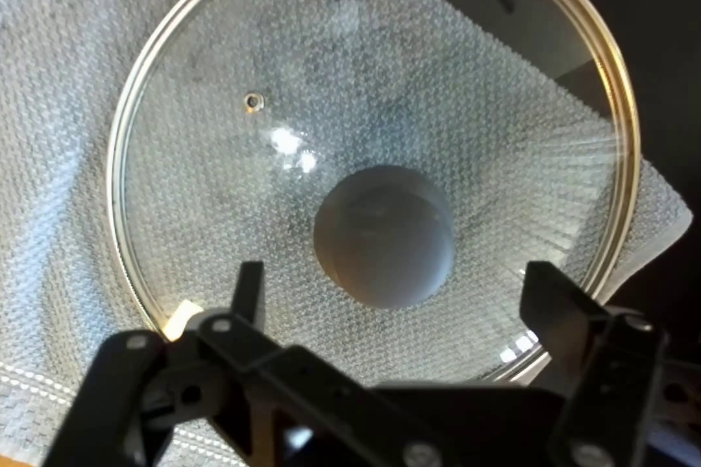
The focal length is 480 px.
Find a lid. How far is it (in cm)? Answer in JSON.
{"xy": [291, 95], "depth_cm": 23.0}
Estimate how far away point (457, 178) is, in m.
0.247
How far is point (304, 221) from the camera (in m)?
0.251
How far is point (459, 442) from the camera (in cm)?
8.3
